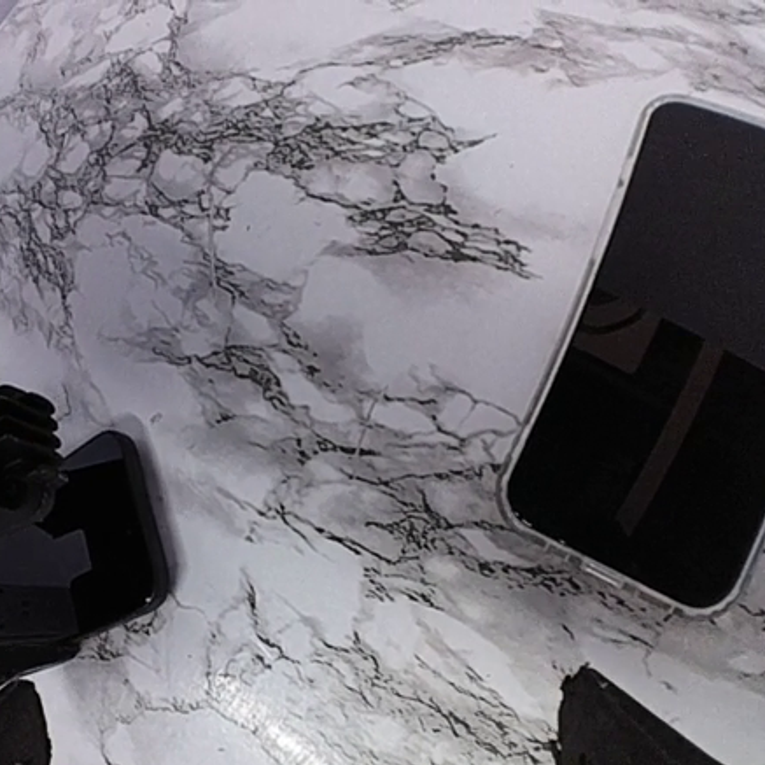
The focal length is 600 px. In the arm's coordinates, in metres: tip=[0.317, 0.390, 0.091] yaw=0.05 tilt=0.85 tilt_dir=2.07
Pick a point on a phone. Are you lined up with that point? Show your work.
Phone: at (657, 447)
Spot straight below the gripper: (426, 664)
Offset right in the image ≈ 0.070 m
Offset up in the image ≈ 0.054 m
Image right, in the arm's axes = (cos(yaw), sin(yaw)) = (cos(0.05), sin(0.05)) = (0.999, 0.050)
Image up, in the arm's axes = (-sin(yaw), cos(yaw)) = (-0.050, 0.999)
Move = offset right · image right + offset up · image up = 0.070 · (0.999, 0.050) + 0.054 · (-0.050, 0.999) = (0.067, 0.057) m
Target = tip + move = (0.317, 0.390) + (0.067, 0.057) = (0.384, 0.447) m
Length of the move = √(0.067² + 0.057²) = 0.088 m
Lined up (within 0.02 m)? 0.088 ≥ 0.02, so no
